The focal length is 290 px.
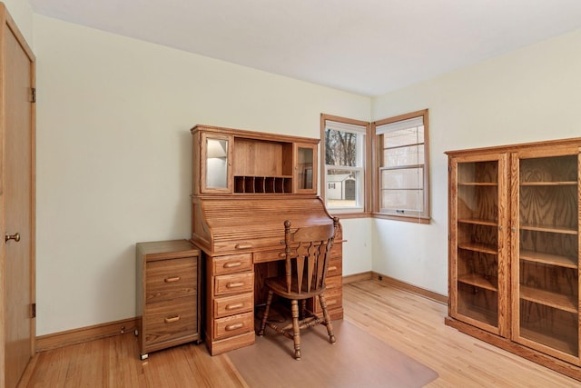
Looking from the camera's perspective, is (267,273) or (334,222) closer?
(334,222)

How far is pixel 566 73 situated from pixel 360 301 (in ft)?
9.21

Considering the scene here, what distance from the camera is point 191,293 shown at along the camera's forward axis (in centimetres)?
231

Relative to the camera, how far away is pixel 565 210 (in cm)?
220

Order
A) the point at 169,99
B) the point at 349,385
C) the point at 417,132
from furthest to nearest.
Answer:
the point at 417,132 > the point at 169,99 > the point at 349,385

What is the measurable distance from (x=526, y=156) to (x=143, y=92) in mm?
3199

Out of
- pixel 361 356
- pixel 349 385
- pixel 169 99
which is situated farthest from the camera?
pixel 169 99

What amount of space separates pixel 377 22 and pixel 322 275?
2.03 m

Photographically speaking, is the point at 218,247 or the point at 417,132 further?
the point at 417,132

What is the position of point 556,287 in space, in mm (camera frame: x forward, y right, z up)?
(2230, 2031, -715)

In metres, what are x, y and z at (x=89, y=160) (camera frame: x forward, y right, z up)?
(2.39, -1.65, 0.28)

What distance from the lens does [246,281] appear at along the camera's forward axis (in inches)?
92.0

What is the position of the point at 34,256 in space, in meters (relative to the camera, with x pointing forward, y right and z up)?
(2.19, -1.91, -0.47)

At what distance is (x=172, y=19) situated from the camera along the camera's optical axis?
7.41 ft

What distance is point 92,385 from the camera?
1849 millimetres

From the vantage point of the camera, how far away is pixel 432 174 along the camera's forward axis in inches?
133

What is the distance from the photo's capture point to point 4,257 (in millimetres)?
1580

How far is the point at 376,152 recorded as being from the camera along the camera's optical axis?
4066mm

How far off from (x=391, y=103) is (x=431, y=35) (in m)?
1.43

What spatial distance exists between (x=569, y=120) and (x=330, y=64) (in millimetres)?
2115

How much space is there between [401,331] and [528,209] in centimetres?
146

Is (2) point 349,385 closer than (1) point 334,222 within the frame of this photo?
Yes

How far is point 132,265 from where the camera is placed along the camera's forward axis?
2559 mm
